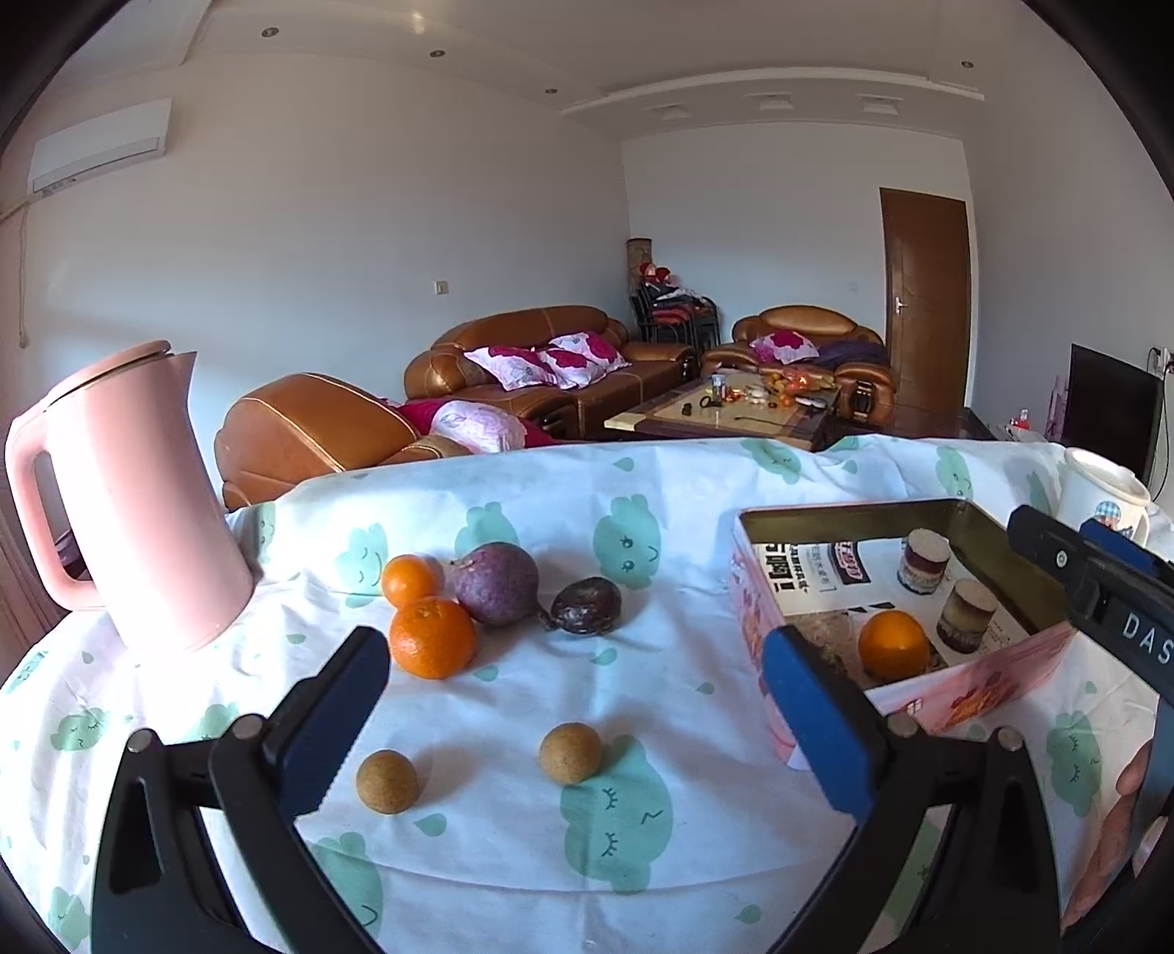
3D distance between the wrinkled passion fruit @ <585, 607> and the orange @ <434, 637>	3.1 inches.
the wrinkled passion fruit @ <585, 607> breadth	1.5 inches.
